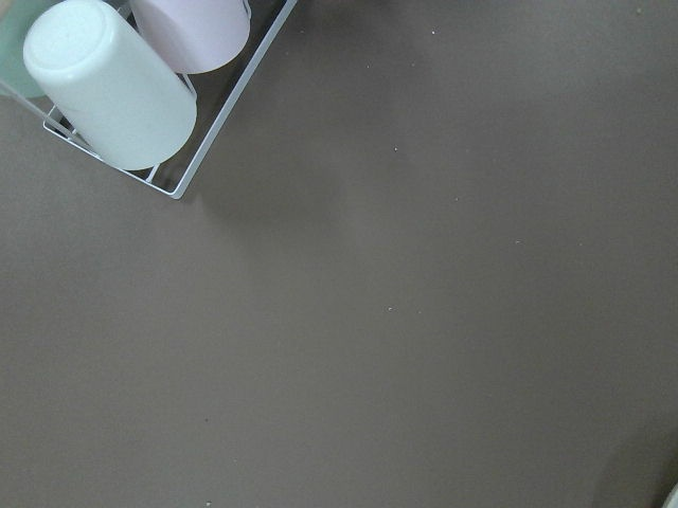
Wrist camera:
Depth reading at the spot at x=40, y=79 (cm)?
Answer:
Roughly 26.1 centimeters.
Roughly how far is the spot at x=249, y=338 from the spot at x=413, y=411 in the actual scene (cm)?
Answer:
About 14.1 centimeters.
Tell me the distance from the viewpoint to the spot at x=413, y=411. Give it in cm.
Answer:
Somewhere near 38.3 centimeters.
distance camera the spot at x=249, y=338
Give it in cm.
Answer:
Its depth is about 39.5 centimeters.
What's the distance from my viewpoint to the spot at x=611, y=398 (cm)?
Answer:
That's 38.1 centimeters.
